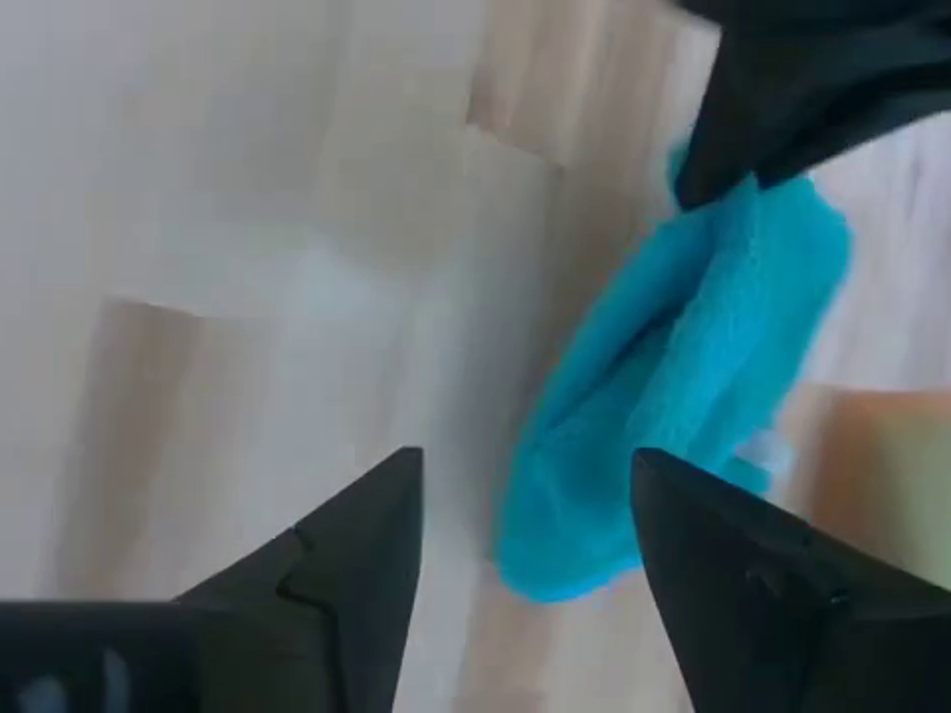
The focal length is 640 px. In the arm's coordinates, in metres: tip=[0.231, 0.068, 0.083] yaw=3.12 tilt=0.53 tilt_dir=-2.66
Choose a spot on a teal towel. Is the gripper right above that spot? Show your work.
Teal towel: at (674, 387)
Going straight down, the gripper lands at: (358, 386)
Offset right in the picture ≈ 0.056 m
Offset up in the picture ≈ 0.007 m
Picture right, in the arm's axes = (cos(yaw), sin(yaw)) = (cos(3.12), sin(3.12)) = (-1.000, 0.022)
Picture up, in the arm's axes = (-sin(yaw), cos(yaw)) = (-0.022, -1.000)
Move = offset right × picture right + offset up × picture up = 0.056 × (-1.000, 0.022) + 0.007 × (-0.022, -1.000) = (-0.056, -0.006) m
Target = tip + move = (0.231, 0.068) + (-0.056, -0.006) = (0.175, 0.062) m
Distance to move = √((-0.056)² + (-0.006)²) = 0.056 m
Lined up (within 0.02 m)? 0.056 ≥ 0.02, so no
